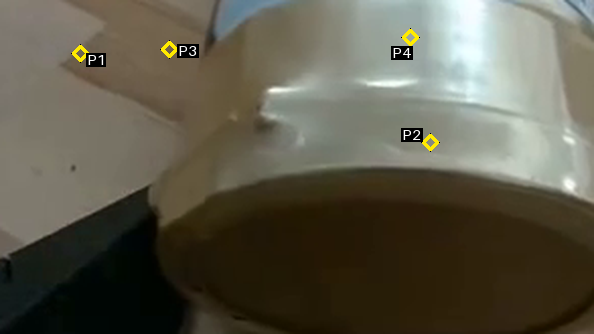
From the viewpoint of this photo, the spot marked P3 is 6 inches away.
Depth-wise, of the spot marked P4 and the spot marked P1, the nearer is the spot marked P4.
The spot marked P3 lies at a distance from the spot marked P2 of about 3 inches.
